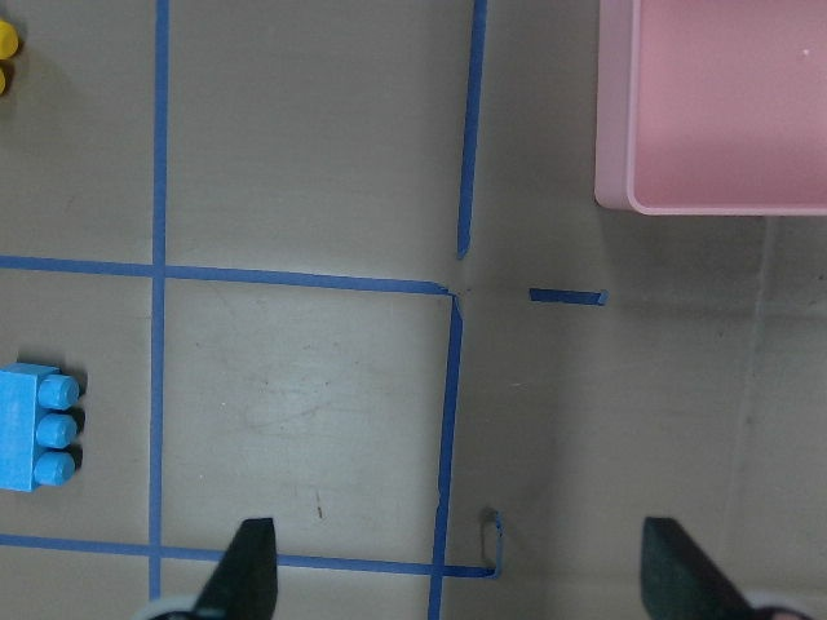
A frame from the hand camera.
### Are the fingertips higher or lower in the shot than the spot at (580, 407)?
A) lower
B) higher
A

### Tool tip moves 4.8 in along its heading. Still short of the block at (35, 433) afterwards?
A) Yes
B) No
A

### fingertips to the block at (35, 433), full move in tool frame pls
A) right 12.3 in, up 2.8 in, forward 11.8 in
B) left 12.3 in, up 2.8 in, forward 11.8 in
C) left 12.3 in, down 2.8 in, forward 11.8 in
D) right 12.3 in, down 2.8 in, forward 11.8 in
C

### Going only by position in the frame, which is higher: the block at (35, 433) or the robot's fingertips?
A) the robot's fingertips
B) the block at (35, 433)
B

